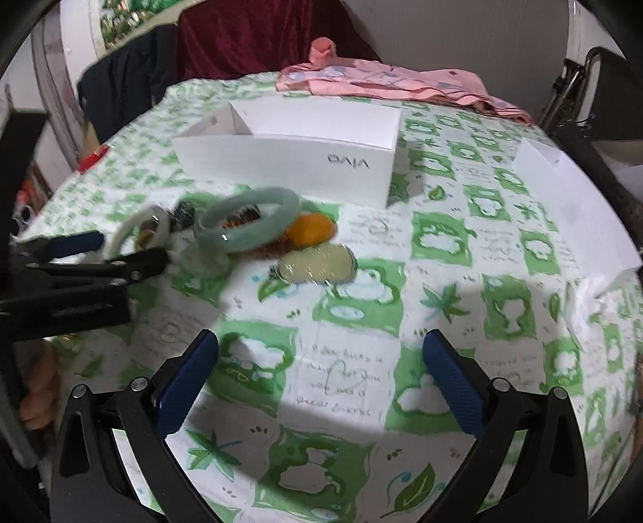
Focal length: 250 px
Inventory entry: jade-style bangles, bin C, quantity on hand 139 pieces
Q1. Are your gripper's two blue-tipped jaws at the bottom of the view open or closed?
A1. Open

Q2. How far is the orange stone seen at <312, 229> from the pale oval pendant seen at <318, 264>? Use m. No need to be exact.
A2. approx 0.02m

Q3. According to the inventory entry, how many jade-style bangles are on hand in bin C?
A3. 139 pieces

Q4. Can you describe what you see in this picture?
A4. Bangles and polished stone pieces lie beside a white box on a table or bed covered with a green and white patterned cloth, with gripper jaws in the foreground and a pink cloth behind.

